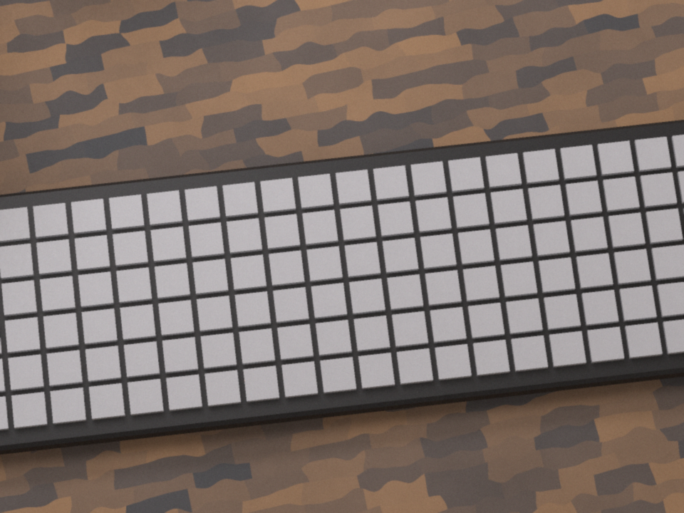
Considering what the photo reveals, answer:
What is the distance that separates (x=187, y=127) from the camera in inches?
53.68

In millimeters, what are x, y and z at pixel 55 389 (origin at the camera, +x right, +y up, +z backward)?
(-140, -65, -1312)

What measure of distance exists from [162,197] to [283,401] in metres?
0.120

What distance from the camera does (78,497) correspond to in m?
1.312

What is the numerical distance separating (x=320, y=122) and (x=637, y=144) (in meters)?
0.161

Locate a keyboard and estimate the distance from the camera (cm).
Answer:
[341, 286], 132.5 cm

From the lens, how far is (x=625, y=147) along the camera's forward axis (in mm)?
1346

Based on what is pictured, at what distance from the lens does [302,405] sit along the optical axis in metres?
1.311

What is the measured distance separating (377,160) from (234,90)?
85mm

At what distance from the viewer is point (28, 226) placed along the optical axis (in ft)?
4.365

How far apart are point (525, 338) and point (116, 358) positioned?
7.94 inches

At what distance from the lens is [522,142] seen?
1.349 m

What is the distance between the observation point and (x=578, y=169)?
1343mm

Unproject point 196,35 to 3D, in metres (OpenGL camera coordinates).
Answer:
(-0.075, 0.114, -1.377)

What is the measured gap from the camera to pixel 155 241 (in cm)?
133.0
